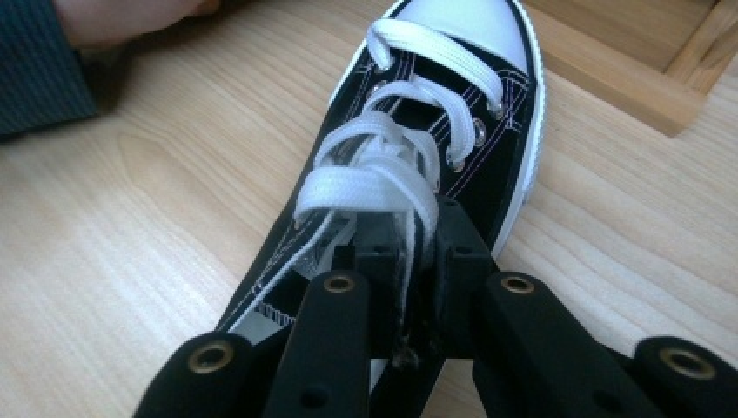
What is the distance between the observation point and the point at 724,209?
163 millimetres

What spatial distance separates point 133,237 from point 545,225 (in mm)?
189

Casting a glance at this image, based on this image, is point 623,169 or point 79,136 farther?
point 79,136

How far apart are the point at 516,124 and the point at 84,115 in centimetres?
20.7

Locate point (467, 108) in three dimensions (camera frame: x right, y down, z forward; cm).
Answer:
(3.3, -3.3, 12.6)

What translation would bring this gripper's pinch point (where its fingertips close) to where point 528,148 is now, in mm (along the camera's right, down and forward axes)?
(47, -27, 20)

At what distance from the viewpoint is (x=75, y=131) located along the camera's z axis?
201mm

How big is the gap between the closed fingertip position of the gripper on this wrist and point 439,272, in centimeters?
3.3

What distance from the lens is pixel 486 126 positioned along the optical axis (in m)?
0.130

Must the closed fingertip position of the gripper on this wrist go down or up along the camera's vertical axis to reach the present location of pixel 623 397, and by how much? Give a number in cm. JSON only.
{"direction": "down", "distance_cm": 1.7}

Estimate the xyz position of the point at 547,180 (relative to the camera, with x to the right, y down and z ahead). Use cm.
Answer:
(8.2, -1.3, 17.4)

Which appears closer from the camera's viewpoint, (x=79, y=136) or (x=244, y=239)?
(x=244, y=239)

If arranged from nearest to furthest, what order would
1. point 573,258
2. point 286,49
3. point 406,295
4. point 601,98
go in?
point 406,295, point 573,258, point 601,98, point 286,49

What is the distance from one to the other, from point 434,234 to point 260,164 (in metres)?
0.122

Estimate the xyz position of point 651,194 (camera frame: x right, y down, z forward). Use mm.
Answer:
(127, -6, 168)

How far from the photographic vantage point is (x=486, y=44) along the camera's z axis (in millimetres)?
140

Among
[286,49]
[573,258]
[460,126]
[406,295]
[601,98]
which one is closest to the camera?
[406,295]

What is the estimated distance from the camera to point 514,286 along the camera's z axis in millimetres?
72

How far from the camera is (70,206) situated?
0.185 meters

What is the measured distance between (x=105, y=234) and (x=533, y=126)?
194mm

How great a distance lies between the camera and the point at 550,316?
6.3 centimetres

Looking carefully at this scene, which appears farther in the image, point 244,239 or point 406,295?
point 244,239

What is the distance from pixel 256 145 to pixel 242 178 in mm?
19

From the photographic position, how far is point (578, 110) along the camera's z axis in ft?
0.606

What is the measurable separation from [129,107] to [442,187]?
0.179 metres

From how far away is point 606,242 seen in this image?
0.162 metres

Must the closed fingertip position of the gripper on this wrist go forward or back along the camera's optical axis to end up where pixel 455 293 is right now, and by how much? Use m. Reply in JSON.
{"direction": "back", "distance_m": 0.036}
